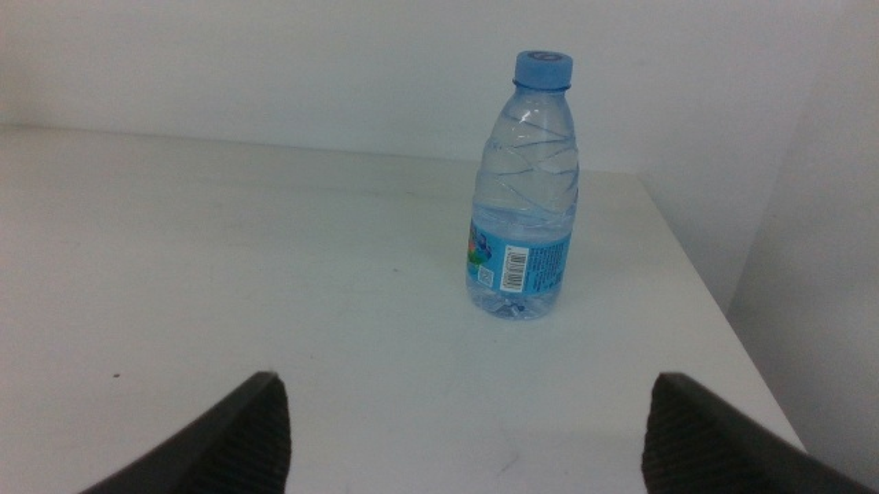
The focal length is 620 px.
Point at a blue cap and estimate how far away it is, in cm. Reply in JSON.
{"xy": [544, 67], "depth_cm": 34.9}
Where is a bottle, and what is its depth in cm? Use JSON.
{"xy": [529, 169], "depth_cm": 36.7}
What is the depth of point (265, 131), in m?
0.635
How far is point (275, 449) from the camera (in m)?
0.109
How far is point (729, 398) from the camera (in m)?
0.366
